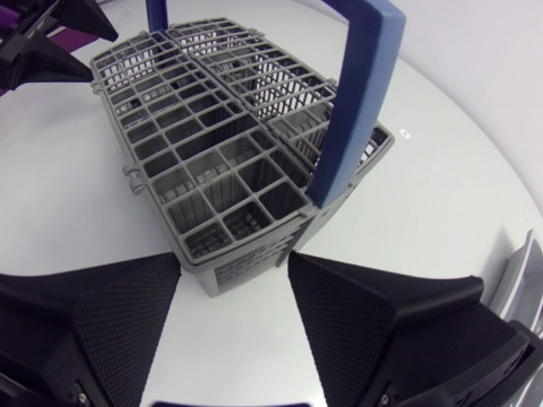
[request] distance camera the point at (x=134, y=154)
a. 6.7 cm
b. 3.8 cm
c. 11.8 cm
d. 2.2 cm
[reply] c
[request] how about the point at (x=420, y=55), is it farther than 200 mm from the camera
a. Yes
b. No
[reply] a
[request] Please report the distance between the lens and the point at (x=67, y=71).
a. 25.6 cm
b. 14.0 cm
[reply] b
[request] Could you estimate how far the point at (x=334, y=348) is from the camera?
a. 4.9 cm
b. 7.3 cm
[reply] b
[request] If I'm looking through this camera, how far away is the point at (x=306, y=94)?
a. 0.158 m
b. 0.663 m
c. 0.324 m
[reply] a
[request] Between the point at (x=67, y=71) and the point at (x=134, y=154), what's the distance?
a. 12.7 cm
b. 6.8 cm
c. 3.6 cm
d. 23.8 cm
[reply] a
